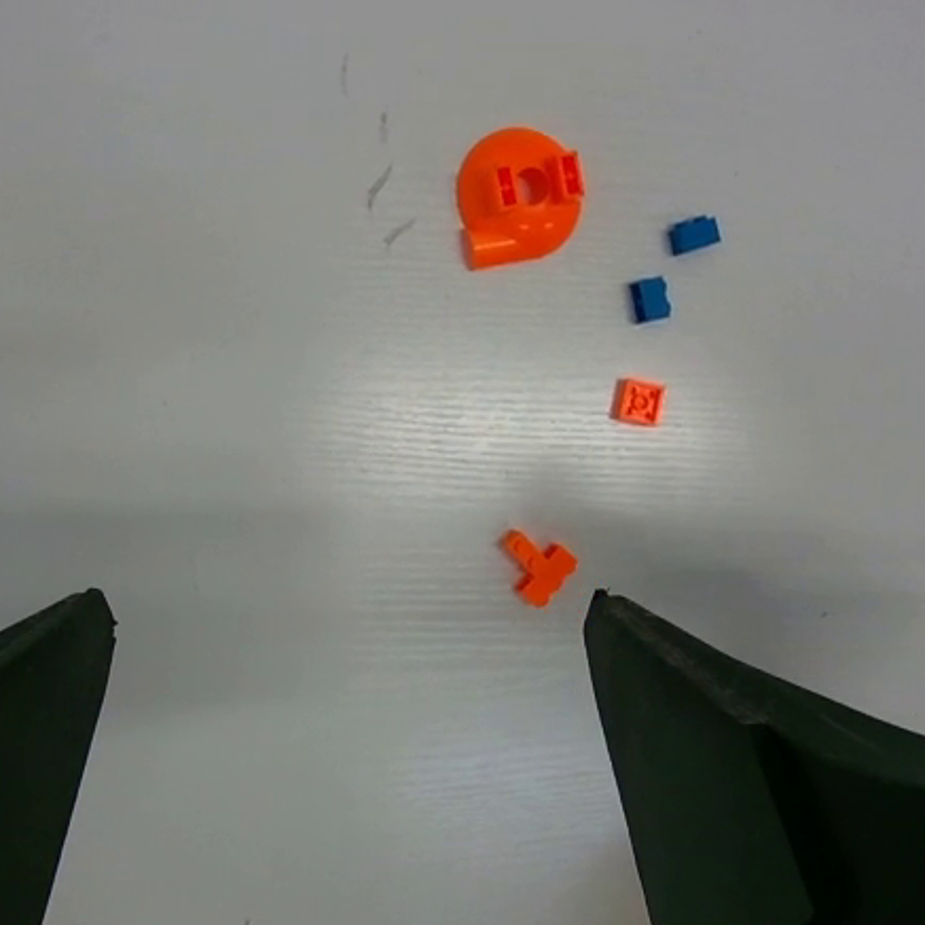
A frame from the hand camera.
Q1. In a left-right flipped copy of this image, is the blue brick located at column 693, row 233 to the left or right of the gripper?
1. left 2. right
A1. 1.

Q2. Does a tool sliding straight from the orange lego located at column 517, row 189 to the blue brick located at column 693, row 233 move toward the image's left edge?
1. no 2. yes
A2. 1.

